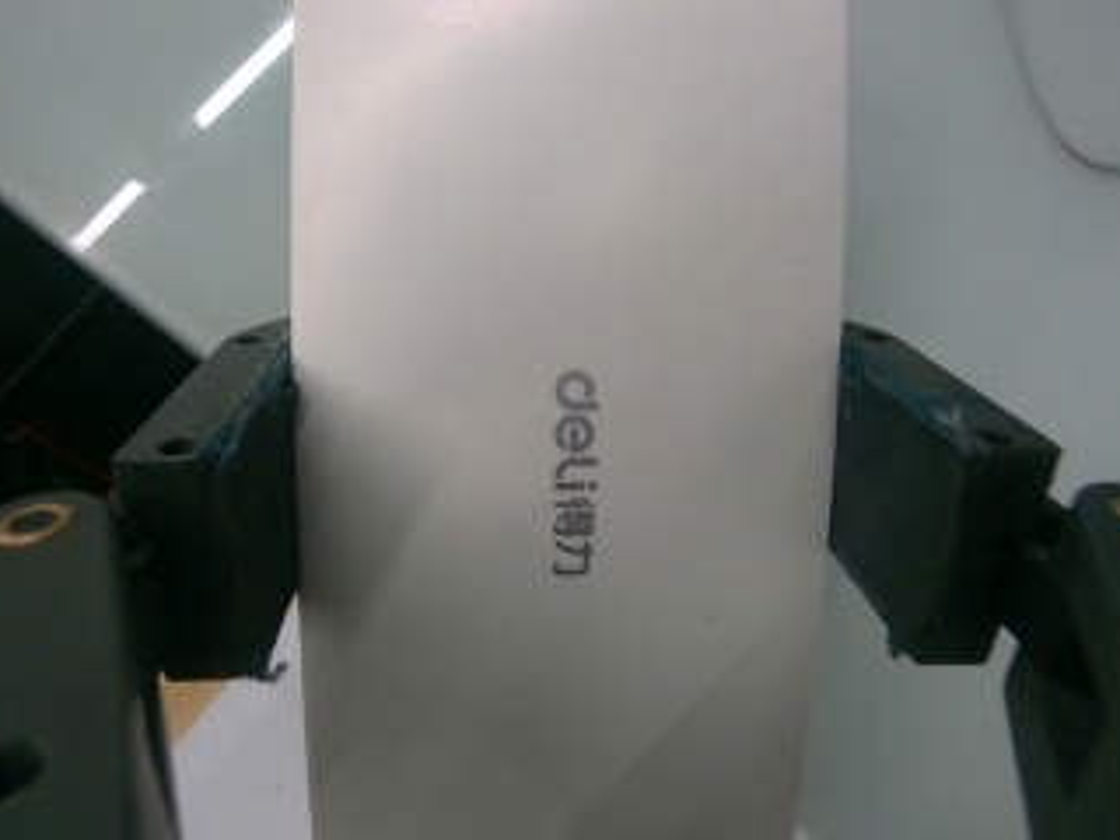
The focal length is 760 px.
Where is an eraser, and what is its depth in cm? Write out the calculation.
Pixel: (561, 316)
Opposite edges: (302, 419), (831, 419)
Apparent size = 831 - 302 = 529 px
Actual size ≈ 6.0 cm
Distance from the camera = focal length × actual size / apparent size = 760 × 6.0 / 529 = 8.6 cm
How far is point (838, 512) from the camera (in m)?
0.09
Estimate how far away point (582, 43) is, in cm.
8.5
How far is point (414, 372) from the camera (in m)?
0.09
